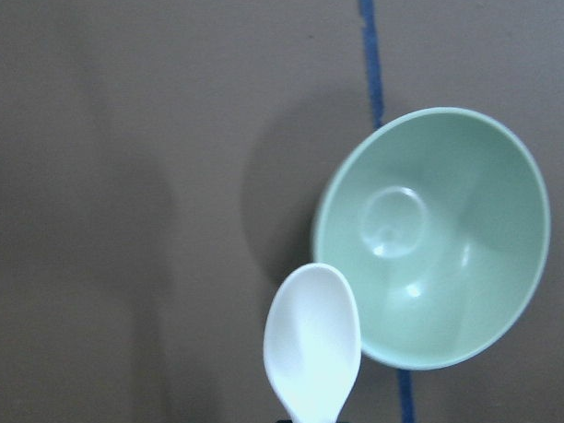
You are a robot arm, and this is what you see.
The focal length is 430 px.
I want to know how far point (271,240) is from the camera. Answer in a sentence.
The depth is 26.1 centimeters.

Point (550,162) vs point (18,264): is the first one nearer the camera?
no

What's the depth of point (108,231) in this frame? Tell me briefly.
Around 24.0 centimeters.

